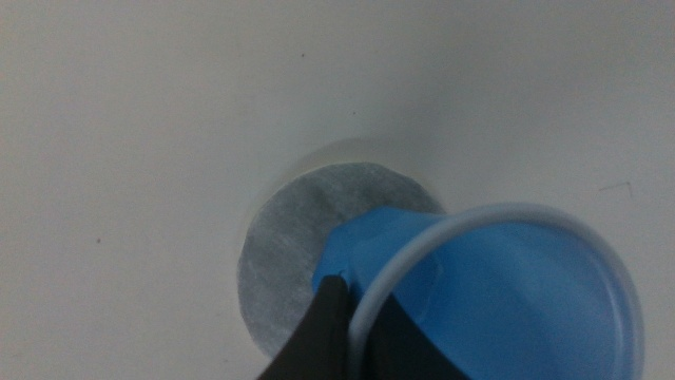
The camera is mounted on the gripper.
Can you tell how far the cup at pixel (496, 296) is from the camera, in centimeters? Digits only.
18.0

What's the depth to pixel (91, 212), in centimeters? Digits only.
18.0

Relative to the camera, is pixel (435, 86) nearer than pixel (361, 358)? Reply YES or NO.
NO

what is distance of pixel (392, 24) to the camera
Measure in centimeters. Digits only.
19.2

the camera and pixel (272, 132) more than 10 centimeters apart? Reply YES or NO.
YES

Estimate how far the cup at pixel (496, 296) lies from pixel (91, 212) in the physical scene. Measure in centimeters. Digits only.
15.5

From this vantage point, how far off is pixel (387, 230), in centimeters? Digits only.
19.0

